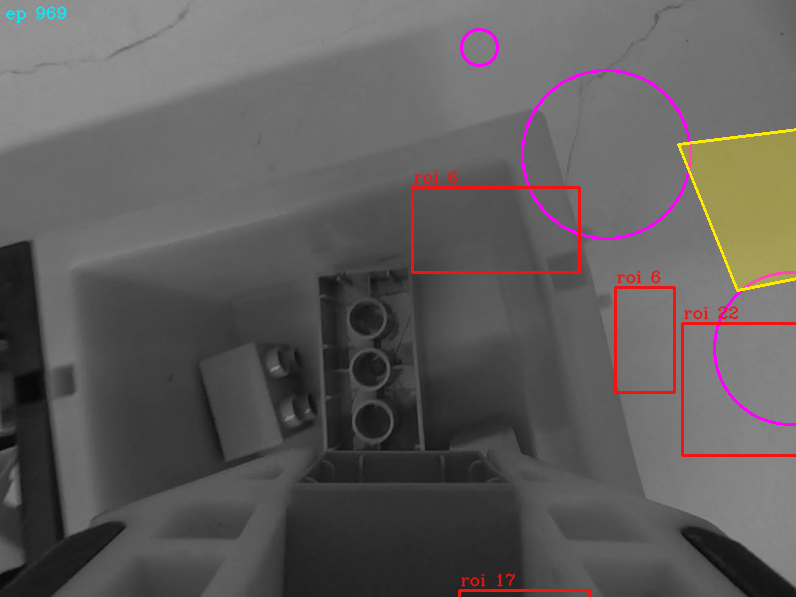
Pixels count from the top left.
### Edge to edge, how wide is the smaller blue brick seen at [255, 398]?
About 3.1 centimeters.

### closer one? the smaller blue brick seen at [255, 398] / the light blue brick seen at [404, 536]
Going with the light blue brick.

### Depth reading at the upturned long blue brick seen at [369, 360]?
It's 16.0 centimeters away.

